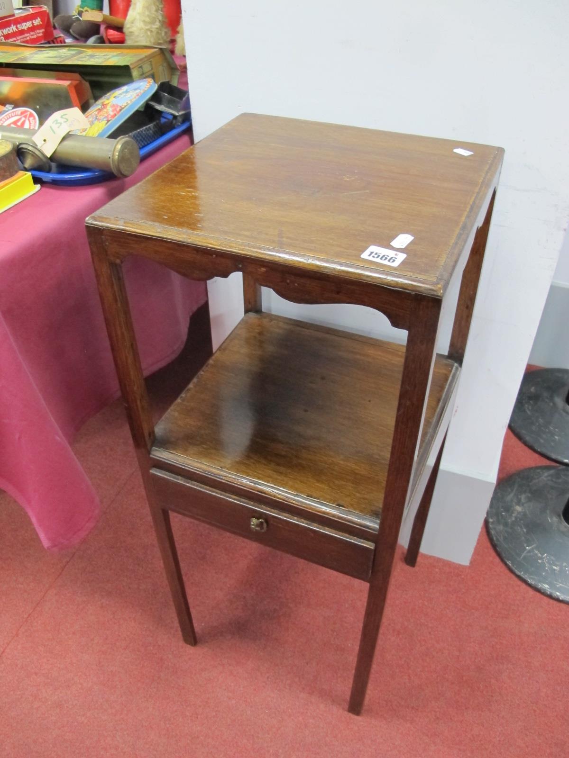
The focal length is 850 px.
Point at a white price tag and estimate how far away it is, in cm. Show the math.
Location: (59, 128)
Endpoints: (37, 146), (80, 112)
Size in the image = √((80 − 37)² + (146 − 112)²) = 55 px
True size ≈ 8.4 cm
Distance = focal length × true size ÷ size in the image = 850 × 8.4 ÷ 55 = 129.8 cm
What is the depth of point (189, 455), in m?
1.187
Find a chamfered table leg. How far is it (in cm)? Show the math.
Location: (136, 412)
Endpoints: (97, 230), (188, 643)
Size in the image = √((188 − 97)² + (643 − 230)²) = 423 px
True size ≈ 56.5 cm
Distance = focal length × true size ÷ size in the image = 850 × 56.5 ÷ 423 = 113.5 cm
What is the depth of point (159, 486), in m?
1.229
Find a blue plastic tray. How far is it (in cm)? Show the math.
Location: (97, 174)
Endpoints: (44, 181), (191, 123)
Size in the image = √((191 − 44)² + (181 − 123)²) = 158 px
True size ≈ 24.3 cm
Distance = focal length × true size ÷ size in the image = 850 × 24.3 ÷ 158 = 130.7 cm
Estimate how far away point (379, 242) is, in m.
0.941
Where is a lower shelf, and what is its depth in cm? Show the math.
Location: (297, 420)
Endpoints: (155, 429), (445, 409)
Size in the image = √((445 − 155)² + (429 − 409)²) = 291 px
True size ≈ 42.2 cm
Distance = focal length × true size ÷ size in the image = 850 × 42.2 ÷ 291 = 123.3 cm
